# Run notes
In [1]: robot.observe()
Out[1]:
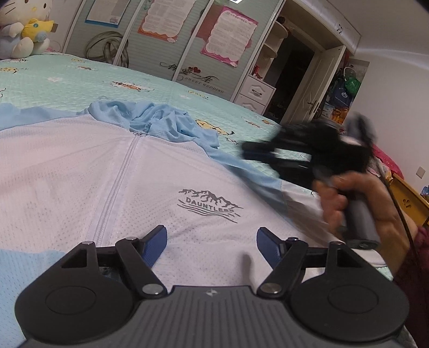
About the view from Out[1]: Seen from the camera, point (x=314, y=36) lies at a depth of 83.6 inches.
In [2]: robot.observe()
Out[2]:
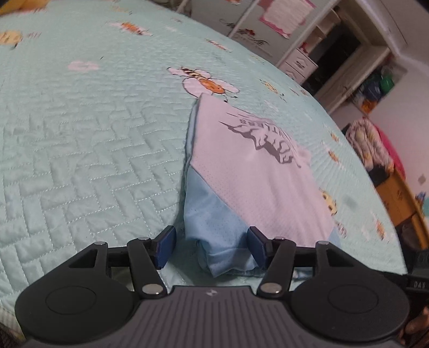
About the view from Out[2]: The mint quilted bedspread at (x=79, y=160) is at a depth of 5.2 inches.
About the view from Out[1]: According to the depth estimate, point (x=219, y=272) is 5.0 inches from the camera.
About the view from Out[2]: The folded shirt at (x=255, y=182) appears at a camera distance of 8.0 inches.
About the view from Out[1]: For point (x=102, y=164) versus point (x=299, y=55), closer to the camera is point (x=102, y=164).
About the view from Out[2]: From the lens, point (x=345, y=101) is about 92.6 inches away.
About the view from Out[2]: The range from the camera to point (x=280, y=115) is 20.3 inches.
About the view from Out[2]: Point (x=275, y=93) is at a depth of 27.1 inches.
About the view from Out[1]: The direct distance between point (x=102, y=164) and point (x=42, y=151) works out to 2.7 inches.
